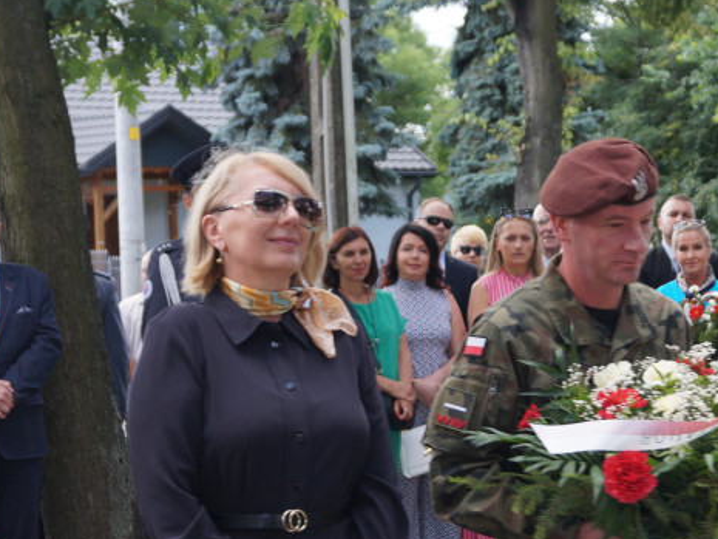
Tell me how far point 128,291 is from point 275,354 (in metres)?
16.6

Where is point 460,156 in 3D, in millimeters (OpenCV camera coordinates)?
(2582, -2843, 40272)

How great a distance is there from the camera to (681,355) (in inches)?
158

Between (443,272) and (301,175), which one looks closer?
(301,175)

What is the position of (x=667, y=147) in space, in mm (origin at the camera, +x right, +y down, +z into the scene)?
(9238, -3647, 47396)

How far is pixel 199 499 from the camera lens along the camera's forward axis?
3.61 m

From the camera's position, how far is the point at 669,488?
3.62 metres

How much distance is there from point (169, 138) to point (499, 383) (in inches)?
1514

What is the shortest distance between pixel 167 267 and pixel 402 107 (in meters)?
41.4

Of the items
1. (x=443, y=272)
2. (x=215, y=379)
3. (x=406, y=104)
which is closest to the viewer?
(x=215, y=379)

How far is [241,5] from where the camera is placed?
916 cm

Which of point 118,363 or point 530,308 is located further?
point 118,363

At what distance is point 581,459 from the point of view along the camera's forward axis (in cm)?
362

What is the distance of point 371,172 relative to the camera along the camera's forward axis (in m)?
34.8

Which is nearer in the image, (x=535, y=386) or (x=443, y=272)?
(x=535, y=386)

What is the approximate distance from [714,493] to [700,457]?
9 cm

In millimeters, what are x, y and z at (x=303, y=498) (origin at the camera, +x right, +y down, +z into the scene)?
(-128, 527, 3645)

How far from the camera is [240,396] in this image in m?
3.63

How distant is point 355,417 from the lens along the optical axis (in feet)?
12.3

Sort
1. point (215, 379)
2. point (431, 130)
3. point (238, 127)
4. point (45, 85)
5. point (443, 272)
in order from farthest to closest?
point (431, 130) → point (238, 127) → point (443, 272) → point (45, 85) → point (215, 379)

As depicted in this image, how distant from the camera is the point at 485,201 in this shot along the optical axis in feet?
128

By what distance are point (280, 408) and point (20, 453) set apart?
4192 millimetres

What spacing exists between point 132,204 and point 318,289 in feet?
49.1
